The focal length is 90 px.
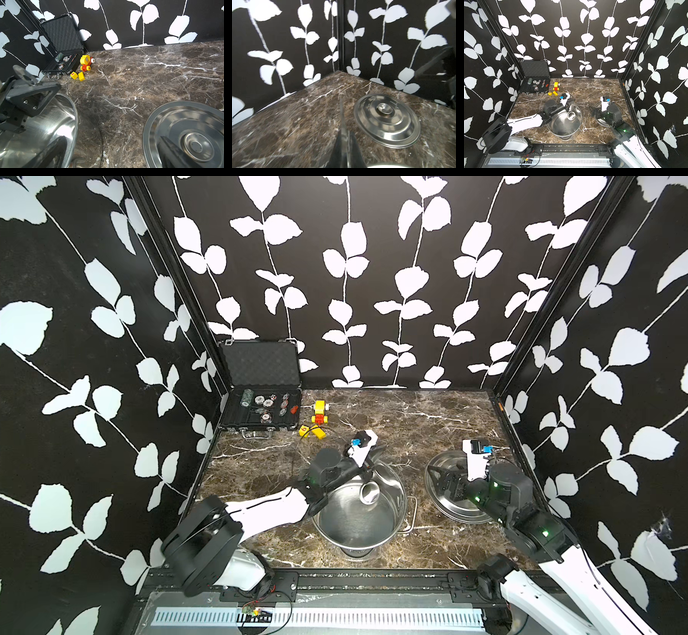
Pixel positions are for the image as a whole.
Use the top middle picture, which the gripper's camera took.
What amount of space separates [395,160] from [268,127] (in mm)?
439

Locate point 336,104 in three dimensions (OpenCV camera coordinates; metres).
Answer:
(-0.036, 0.092, 0.460)

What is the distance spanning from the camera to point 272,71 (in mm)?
448

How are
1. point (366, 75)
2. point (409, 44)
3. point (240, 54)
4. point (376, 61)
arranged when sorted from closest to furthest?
1. point (240, 54)
2. point (409, 44)
3. point (376, 61)
4. point (366, 75)

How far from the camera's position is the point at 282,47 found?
449 millimetres

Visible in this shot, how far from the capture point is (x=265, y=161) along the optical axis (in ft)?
0.899

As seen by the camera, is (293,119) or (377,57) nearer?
(293,119)

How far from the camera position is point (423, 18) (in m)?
0.424

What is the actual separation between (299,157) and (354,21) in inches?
28.20

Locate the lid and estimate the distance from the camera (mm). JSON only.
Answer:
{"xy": [387, 120], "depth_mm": 362}

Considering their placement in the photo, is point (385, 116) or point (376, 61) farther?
point (376, 61)

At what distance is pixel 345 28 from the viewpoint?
0.689 m

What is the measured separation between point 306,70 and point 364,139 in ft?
1.555

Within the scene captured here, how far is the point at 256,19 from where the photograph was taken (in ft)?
1.173

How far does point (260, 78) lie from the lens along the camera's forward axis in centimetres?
41.5

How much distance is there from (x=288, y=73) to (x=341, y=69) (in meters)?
0.451

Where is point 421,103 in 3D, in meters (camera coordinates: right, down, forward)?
(0.386, 0.089, 0.457)

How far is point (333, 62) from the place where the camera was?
0.761m
